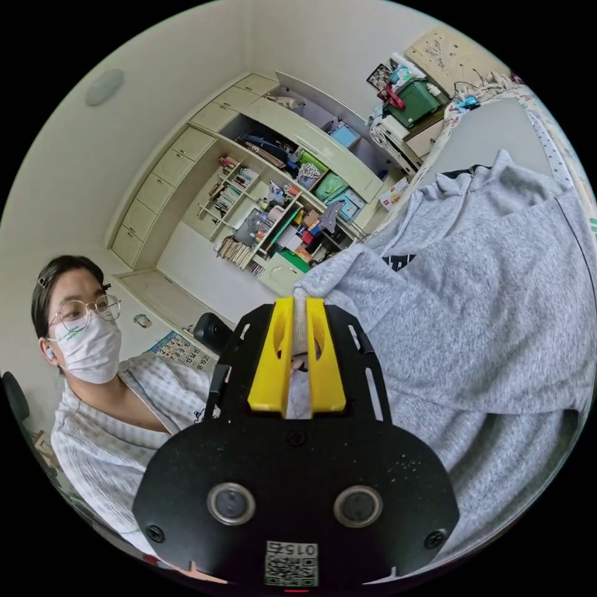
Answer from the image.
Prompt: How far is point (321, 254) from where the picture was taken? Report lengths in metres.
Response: Point (321, 254) sits about 2.893m away.

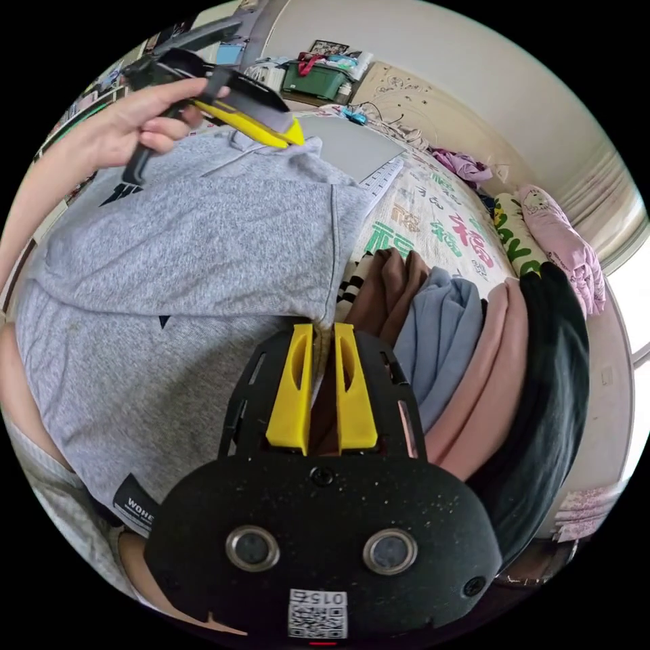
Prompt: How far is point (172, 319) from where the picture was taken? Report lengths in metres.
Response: Point (172, 319) sits about 0.162m away.

